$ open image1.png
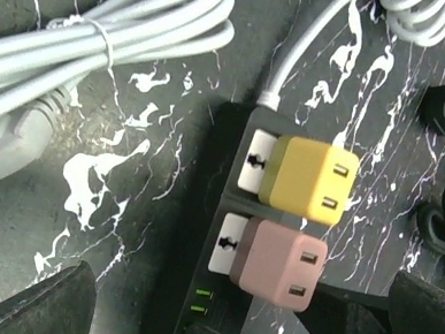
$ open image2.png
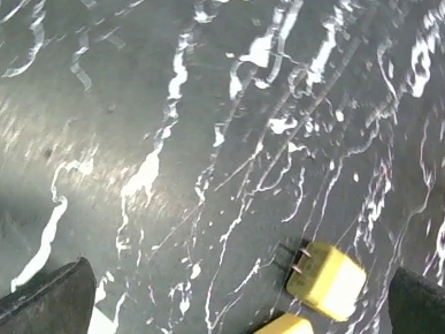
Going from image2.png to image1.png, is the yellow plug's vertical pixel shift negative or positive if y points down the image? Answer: negative
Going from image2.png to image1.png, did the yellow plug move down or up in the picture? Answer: up
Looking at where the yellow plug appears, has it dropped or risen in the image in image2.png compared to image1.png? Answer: dropped
